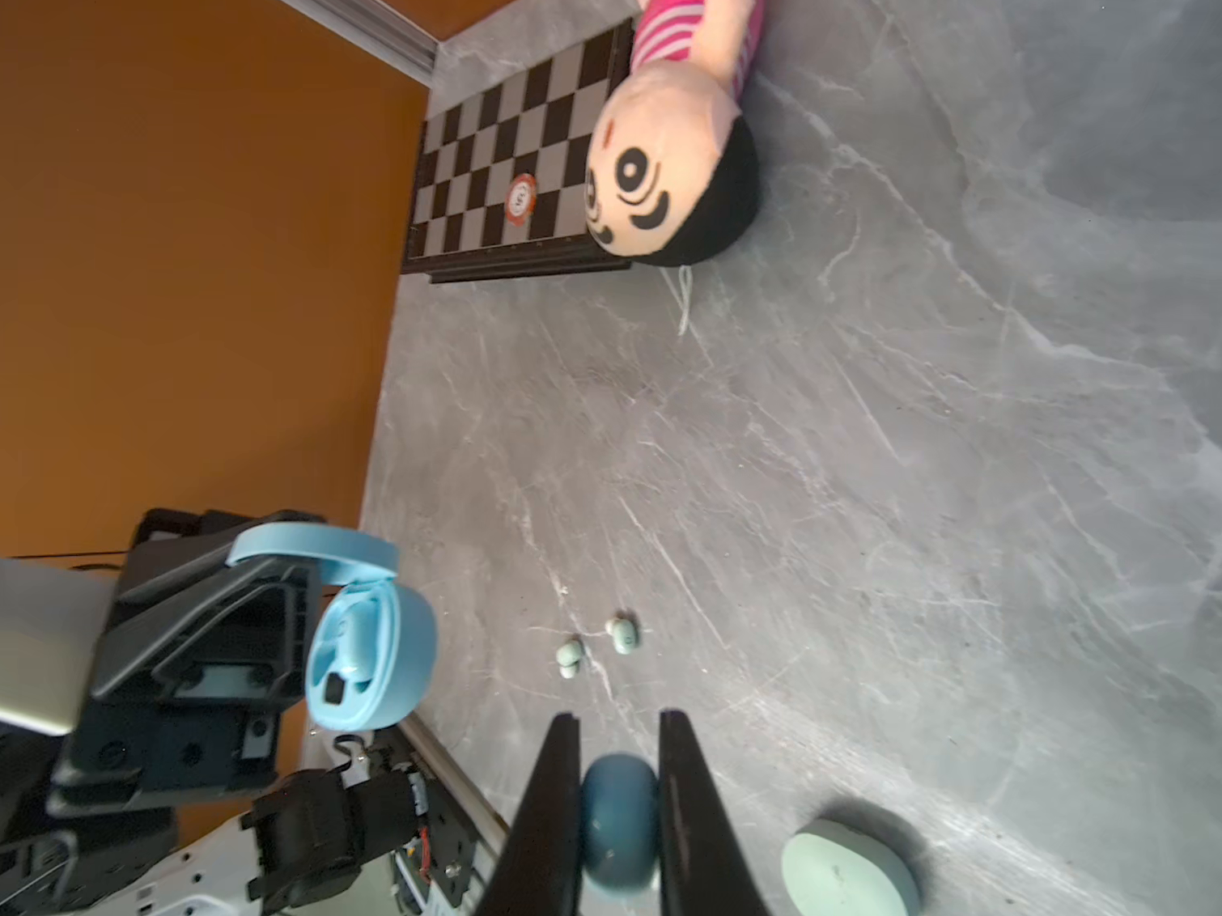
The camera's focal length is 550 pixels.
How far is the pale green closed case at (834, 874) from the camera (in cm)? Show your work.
Actual span ≈ 6.0 cm
Edges: (782, 874), (913, 874)
Span in the image = 913 − 782 = 131 px
Distance = focal length × actual span ÷ span in the image = 550 × 6.0 ÷ 131 = 25.2 cm
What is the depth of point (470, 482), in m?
0.540
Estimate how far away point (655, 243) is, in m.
0.317
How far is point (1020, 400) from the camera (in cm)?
24.4
